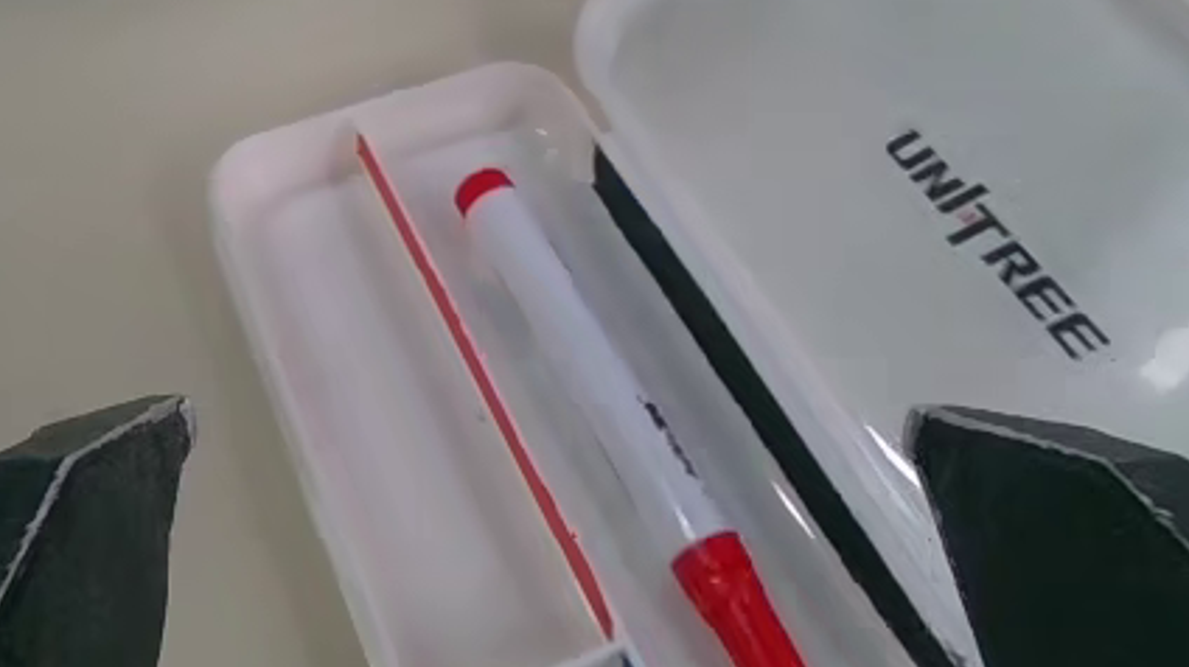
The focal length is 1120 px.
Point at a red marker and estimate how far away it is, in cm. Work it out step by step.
Location: (685, 522)
Edge pixels: (611, 461), (669, 426)
Size in the image = sqrt((669 - 611)**2 + (461 - 426)**2) = 68 px
Physical size ~ 1.3 cm
Distance from the camera = focal length * physical size / size in the image = 1120 * 1.3 / 68 = 21.4 cm
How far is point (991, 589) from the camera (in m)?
0.089
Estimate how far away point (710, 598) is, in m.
0.190
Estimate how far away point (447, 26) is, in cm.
28.9
